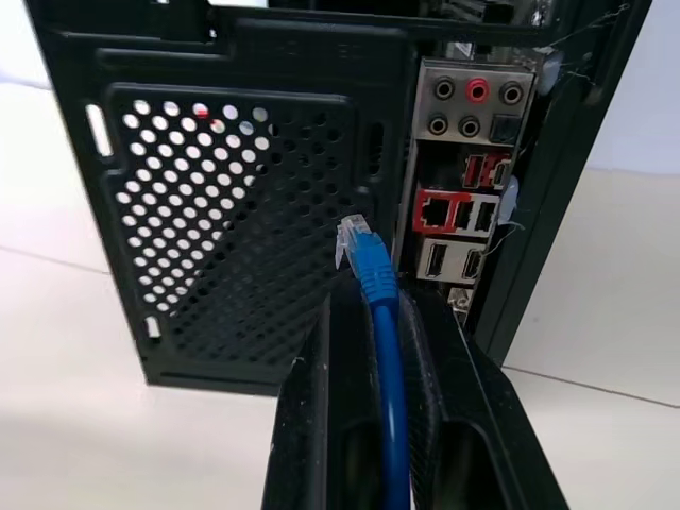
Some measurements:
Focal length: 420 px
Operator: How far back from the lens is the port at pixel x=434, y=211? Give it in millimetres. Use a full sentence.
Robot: The range from the camera to the port at pixel x=434, y=211 is 164 millimetres.
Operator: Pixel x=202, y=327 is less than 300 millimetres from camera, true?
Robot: Yep.
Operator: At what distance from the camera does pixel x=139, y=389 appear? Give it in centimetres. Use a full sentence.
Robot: From the viewpoint of this photo, pixel x=139, y=389 is 24.8 centimetres away.
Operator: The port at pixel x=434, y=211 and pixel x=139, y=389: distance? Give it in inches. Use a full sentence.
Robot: A string stretched from the port at pixel x=434, y=211 to pixel x=139, y=389 would measure 7.9 inches.
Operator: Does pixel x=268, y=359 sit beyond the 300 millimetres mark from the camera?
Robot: Nope.
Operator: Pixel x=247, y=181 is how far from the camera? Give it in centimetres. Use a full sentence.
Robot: From the viewpoint of this photo, pixel x=247, y=181 is 16.3 centimetres away.
